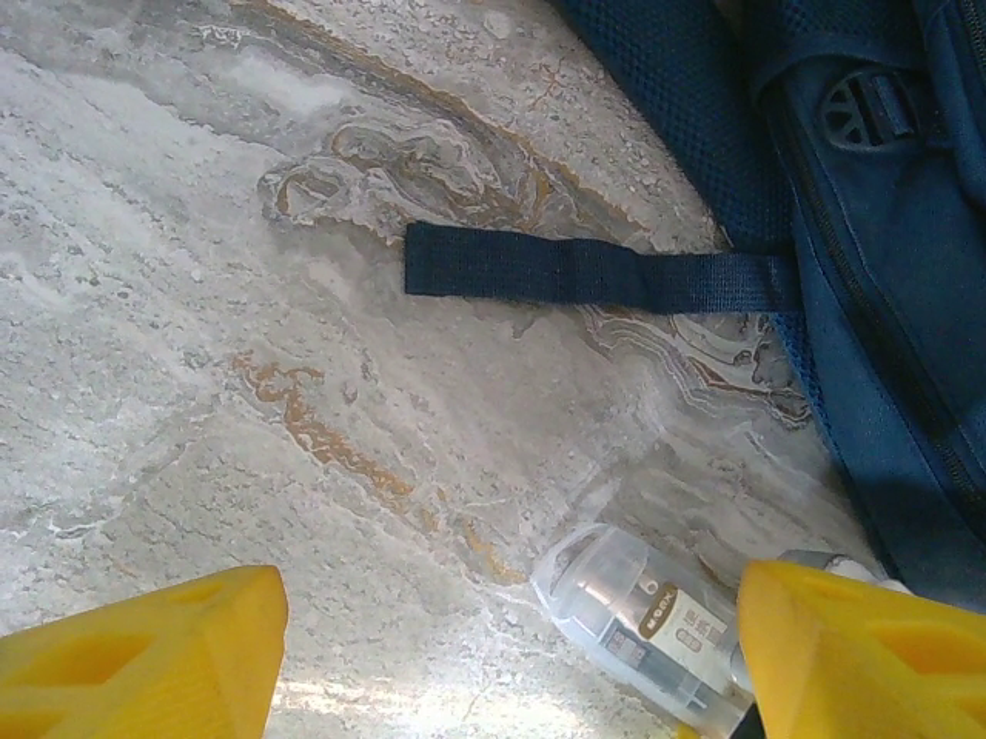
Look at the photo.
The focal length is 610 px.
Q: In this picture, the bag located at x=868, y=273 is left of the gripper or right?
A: right
